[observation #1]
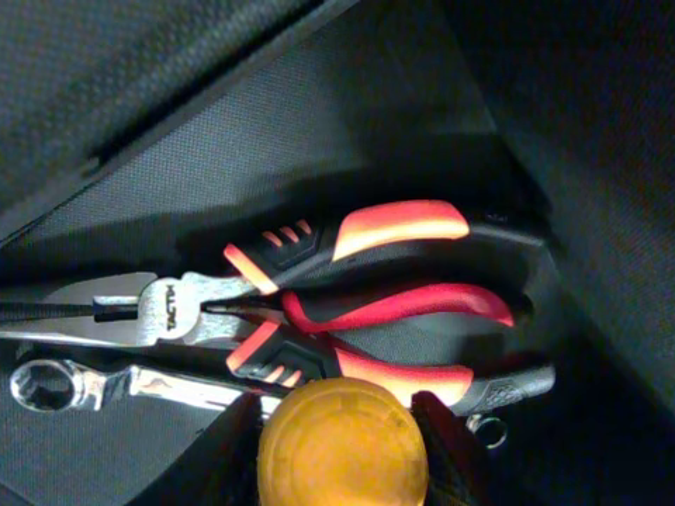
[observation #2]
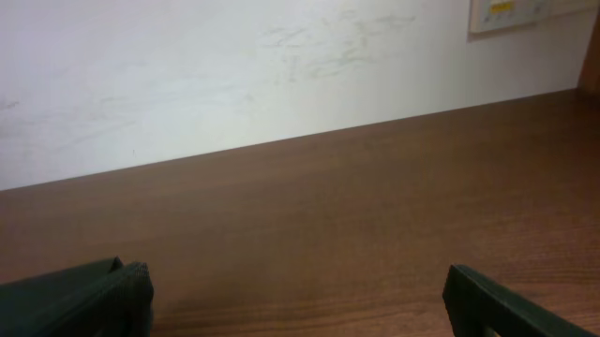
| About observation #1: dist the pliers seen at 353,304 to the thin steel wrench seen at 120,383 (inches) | 2.8 |
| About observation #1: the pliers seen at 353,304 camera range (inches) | 5.4 |
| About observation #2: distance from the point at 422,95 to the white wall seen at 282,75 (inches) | 10.9 |
